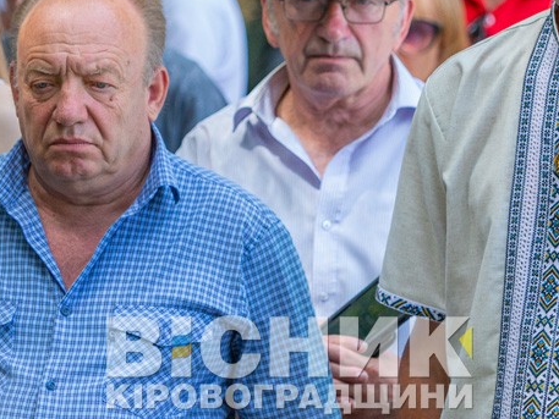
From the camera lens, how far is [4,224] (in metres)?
6.17

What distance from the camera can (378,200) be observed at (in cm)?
708

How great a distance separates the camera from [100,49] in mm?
6089

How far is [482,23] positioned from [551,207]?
4.22 metres

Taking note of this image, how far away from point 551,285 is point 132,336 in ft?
2.79

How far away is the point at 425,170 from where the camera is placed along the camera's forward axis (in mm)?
5765

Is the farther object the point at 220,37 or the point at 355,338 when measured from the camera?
the point at 220,37

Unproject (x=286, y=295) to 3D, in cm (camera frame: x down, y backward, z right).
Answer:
(15, -614, 1)

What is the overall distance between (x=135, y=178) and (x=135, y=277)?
0.28 meters

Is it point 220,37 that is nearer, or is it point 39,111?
point 39,111

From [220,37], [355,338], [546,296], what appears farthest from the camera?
[220,37]

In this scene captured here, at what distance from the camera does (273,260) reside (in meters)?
6.12

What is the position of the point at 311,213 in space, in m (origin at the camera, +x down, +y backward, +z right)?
(0.01, -7.10, 0.06)

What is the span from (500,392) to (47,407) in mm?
862

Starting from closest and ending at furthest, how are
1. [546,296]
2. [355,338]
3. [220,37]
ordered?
[546,296] → [355,338] → [220,37]

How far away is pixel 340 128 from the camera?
7.32 m

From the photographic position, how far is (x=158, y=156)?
6.20 metres

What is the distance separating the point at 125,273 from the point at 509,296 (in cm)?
82

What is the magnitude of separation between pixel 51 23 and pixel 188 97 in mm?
2390

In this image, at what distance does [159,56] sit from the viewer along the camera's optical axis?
6.42 m

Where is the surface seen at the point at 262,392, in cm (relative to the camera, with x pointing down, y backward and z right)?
(32, -612, -3)

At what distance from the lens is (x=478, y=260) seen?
5590 millimetres
